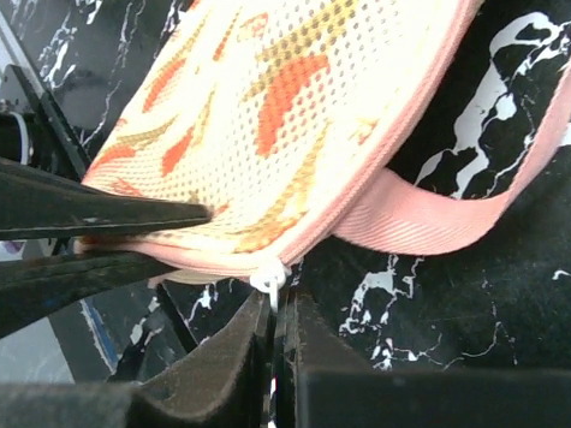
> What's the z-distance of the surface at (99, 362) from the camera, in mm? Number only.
351
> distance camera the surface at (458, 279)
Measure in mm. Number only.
180
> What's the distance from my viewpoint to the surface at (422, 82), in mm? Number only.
121
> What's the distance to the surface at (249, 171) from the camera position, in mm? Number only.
135
